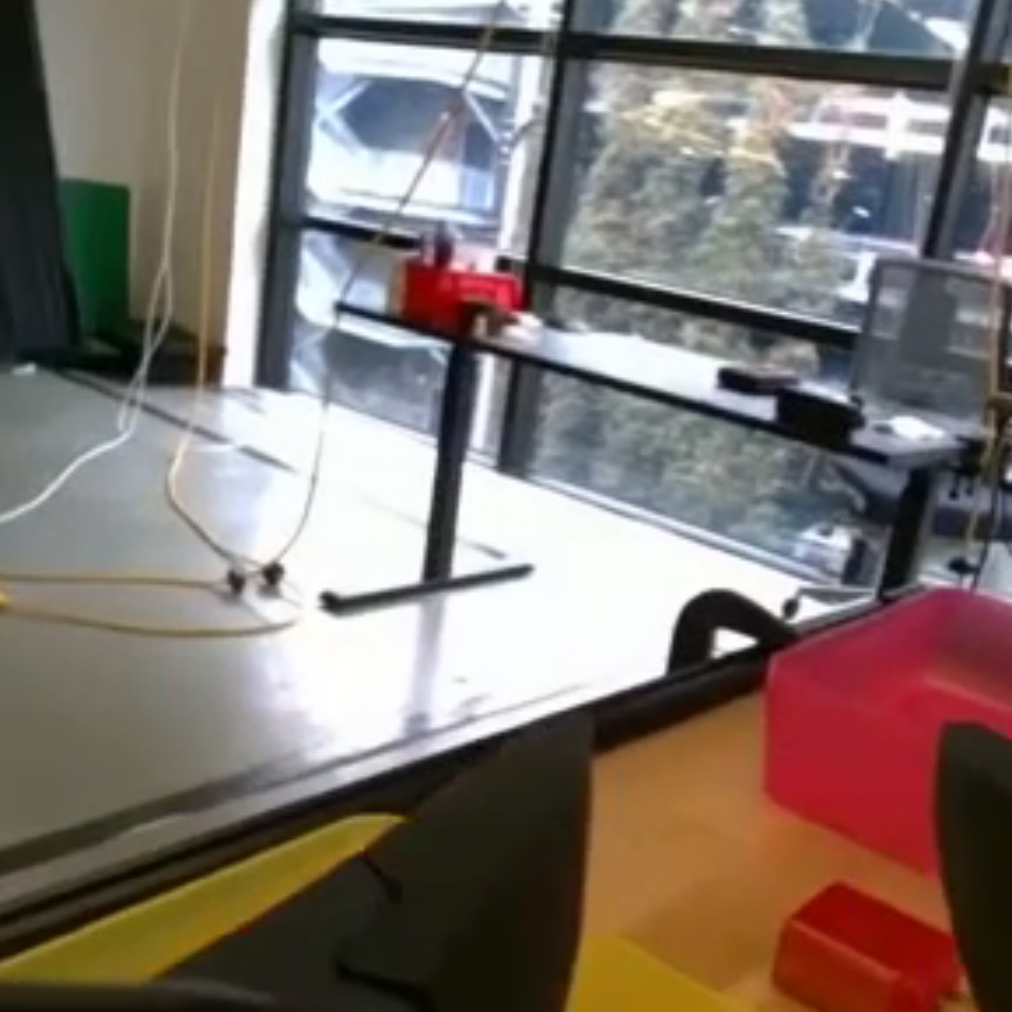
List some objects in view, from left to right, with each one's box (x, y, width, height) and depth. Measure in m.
1. green box: [60, 179, 73, 161], 4.556 m
2. black desk: [322, 305, 644, 308], 2.400 m
3. red box: [389, 259, 133, 77], 2.687 m

